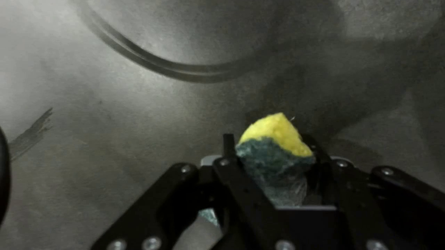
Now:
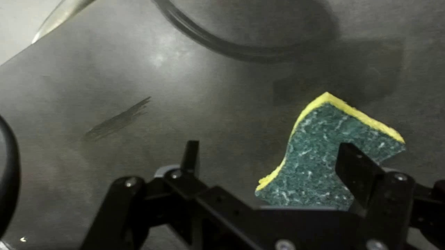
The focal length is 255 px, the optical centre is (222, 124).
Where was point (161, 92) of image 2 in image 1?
[62, 102]
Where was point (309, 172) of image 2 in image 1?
hidden
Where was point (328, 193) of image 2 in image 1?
hidden
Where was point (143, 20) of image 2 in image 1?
[22, 19]
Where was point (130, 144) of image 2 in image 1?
[44, 166]
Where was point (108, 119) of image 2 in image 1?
[13, 139]
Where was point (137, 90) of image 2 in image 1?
[36, 102]
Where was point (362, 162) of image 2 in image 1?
on the gripper
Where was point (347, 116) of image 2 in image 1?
moved
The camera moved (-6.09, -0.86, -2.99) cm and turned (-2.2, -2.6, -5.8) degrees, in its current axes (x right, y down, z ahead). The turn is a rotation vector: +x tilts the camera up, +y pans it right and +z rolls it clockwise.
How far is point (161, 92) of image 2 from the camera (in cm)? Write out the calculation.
Match in image 1: (62, 102)
Lens distortion: small
Corrected for the turn = (62, 102) rotated by (2.2, 2.6, 5.8) degrees = (80, 78)
Parallax in x = 80 - 161 = -81 px
Pixels from centre = 80 - 222 = -142 px
Depth = (focal length × move right - pixels from centre × move ahead) / parallax = (255 × (-6.09) - (-142) × (-2.99)) / (-81) = (-1552.95 - 424.58) / (-81) = -1977.53 / (-81) = 24.4 cm
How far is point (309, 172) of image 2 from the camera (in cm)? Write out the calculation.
Match in image 1: hidden, so can't triangulate
Estimated depth ≈ 20.9 cm
